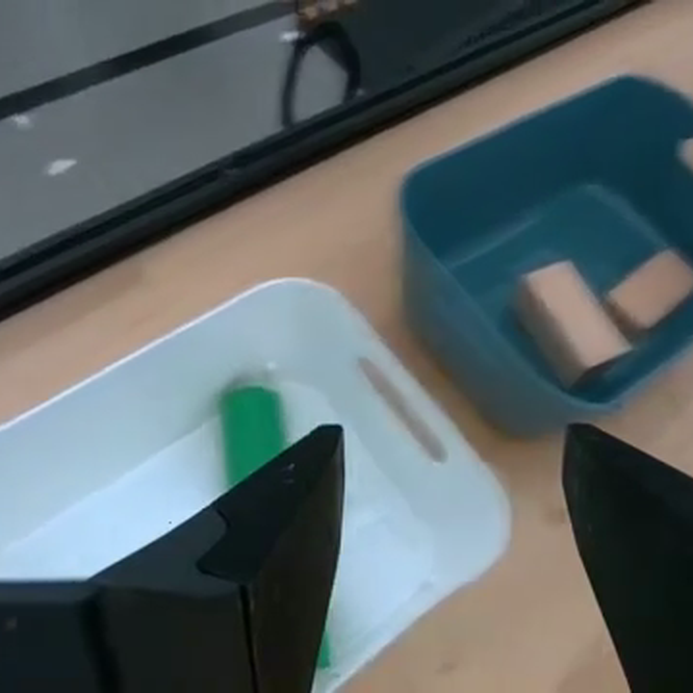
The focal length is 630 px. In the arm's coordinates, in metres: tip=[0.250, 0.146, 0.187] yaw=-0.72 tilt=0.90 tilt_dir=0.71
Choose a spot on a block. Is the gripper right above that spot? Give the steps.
Block: pixel (564, 316)
Spot straight below the gripper: (342, 620)
Gap right in the image ≈ 0.109 m
Gap up in the image ≈ 0.149 m
Image right, in the arm's axes = (cos(yaw), sin(yaw)) = (cos(-0.72), sin(-0.72)) = (0.752, -0.659)
Image up, in the arm's axes = (-sin(yaw), cos(yaw)) = (0.659, 0.752)
Move = gap right × image right + gap up × image up = 0.109 × (0.752, -0.659) + 0.149 × (0.659, 0.752) = (0.180, 0.040) m
Target = tip + move = (0.250, 0.146) + (0.180, 0.040) = (0.430, 0.186) m
Length of the move = √(0.180² + 0.040²) = 0.184 m
Lined up (within 0.02 m)? 0.184 ≥ 0.02, so no
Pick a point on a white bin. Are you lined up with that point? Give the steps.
White bin: pixel (76, 482)
Spot straight below the gripper: (342, 620)
Gap right in the image ≈ -0.120 m
Gap up in the image ≈ 0.050 m
Image right, in the arm's axes = (cos(yaw), sin(yaw)) = (cos(-0.72), sin(-0.72)) = (0.752, -0.659)
Image up, in the arm's axes = (-sin(yaw), cos(yaw)) = (0.659, 0.752)
Move = gap right × image right + gap up × image up = -0.120 × (0.752, -0.659) + 0.050 × (0.659, 0.752) = (-0.057, 0.117) m
Target = tip + move = (0.250, 0.146) + (-0.057, 0.117) = (0.193, 0.263) m
Length of the move = √((-0.057)² + 0.117²) = 0.130 m
Lined up (within 0.02 m)? 0.130 ≥ 0.02, so no
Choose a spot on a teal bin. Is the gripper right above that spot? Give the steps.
Teal bin: pixel (572, 189)
Spot straight below the gripper: (342, 620)
Gap right in the image ≈ 0.138 m
Gap up in the image ≈ 0.260 m
Image right, in the arm's axes = (cos(yaw), sin(yaw)) = (cos(-0.72), sin(-0.72)) = (0.752, -0.659)
Image up, in the arm's axes = (-sin(yaw), cos(yaw)) = (0.659, 0.752)
Move = gap right × image right + gap up × image up = 0.138 × (0.752, -0.659) + 0.260 × (0.659, 0.752) = (0.275, 0.105) m
Target = tip + move = (0.250, 0.146) + (0.275, 0.105) = (0.525, 0.251) m
Length of the move = √(0.275² + 0.105²) = 0.294 m
Lined up (within 0.02 m)? 0.294 ≥ 0.02, so no
